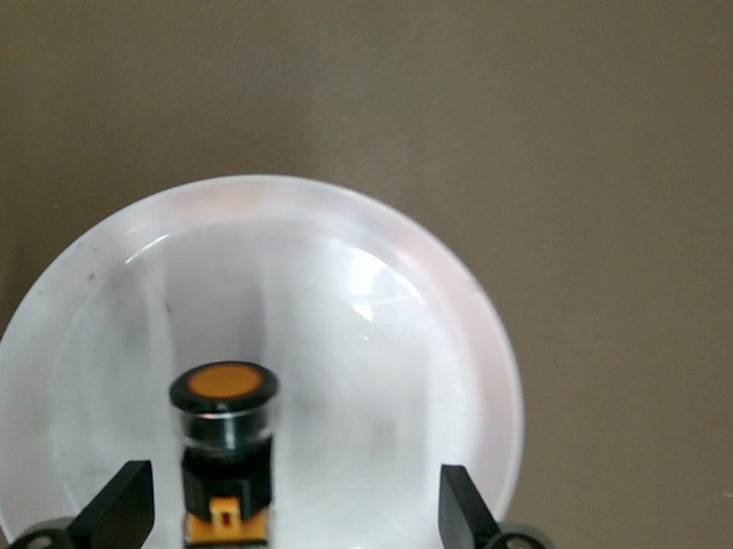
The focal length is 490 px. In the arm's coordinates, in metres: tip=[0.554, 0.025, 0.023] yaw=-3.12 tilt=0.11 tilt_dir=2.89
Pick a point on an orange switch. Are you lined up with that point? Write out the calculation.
Orange switch: at (224, 461)
Where the gripper would land: (298, 449)
Offset right in the image ≈ -0.024 m
Offset up in the image ≈ 0.012 m (measured parallel to the ground, though from here the point appears below the landing spot)
Image right, in the arm's axes = (cos(yaw), sin(yaw)) = (cos(-3.12), sin(-3.12)) = (-1.000, -0.022)
Image up, in the arm's axes = (-sin(yaw), cos(yaw)) = (0.022, -1.000)
Move = offset right × image right + offset up × image up = -0.024 × (-1.000, -0.022) + 0.012 × (0.022, -1.000) = (0.024, -0.011) m
Target = tip + move = (0.554, 0.025) + (0.024, -0.011) = (0.578, 0.014) m
Distance to move = √(0.024² + (-0.011)²) = 0.026 m
Lined up (within 0.02 m)? 0.026 ≥ 0.02, so no
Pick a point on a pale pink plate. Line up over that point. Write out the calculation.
Pale pink plate: at (343, 285)
Where the gripper would land: (298, 449)
Offset right in the image ≈ 0.018 m
Offset up in the image ≈ 0.062 m
Image right, in the arm's axes = (cos(yaw), sin(yaw)) = (cos(-3.12), sin(-3.12)) = (-1.000, -0.022)
Image up, in the arm's axes = (-sin(yaw), cos(yaw)) = (0.022, -1.000)
Move = offset right × image right + offset up × image up = 0.018 × (-1.000, -0.022) + 0.062 × (0.022, -1.000) = (-0.017, -0.062) m
Target = tip + move = (0.554, 0.025) + (-0.017, -0.062) = (0.537, -0.037) m
Distance to move = √((-0.017)² + (-0.062)²) = 0.064 m
Lined up to begin with (within 0.02 m)? 0.064 ≥ 0.02, so no
